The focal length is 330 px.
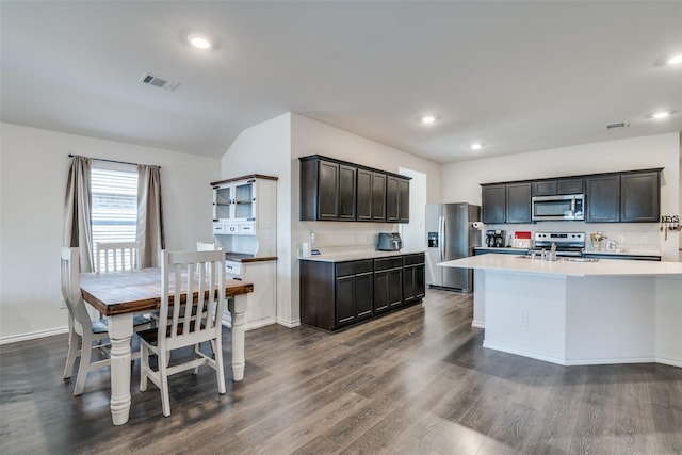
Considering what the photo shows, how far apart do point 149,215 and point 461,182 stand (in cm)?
614

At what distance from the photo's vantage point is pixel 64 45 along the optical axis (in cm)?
267

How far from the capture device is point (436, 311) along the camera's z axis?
5.02 meters

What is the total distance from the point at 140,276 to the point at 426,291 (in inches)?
200

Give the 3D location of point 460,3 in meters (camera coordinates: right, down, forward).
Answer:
(0.81, -1.51, 2.19)

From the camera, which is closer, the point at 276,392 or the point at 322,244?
the point at 276,392

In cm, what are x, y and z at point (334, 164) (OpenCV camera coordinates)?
(-9, -85, 441)

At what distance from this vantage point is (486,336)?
3.62m

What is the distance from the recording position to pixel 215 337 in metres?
2.61

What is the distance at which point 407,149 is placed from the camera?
6227mm

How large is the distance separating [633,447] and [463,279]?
4.52 metres

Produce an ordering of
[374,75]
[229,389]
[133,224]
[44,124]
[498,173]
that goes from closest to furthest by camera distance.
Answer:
[229,389]
[374,75]
[44,124]
[133,224]
[498,173]

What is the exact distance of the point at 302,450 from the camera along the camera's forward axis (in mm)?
1925

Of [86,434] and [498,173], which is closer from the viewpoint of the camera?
[86,434]

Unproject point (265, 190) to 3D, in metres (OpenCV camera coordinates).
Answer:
(-1.00, -0.50, 4.34)

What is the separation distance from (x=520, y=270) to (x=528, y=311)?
513 millimetres

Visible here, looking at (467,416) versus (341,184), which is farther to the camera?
(341,184)

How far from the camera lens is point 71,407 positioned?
237 centimetres

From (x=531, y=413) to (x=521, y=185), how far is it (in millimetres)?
4918

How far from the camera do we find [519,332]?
11.2ft

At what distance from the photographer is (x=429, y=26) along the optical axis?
7.98 feet

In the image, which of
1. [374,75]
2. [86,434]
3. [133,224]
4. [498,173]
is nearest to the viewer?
[86,434]

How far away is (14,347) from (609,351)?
20.3 ft
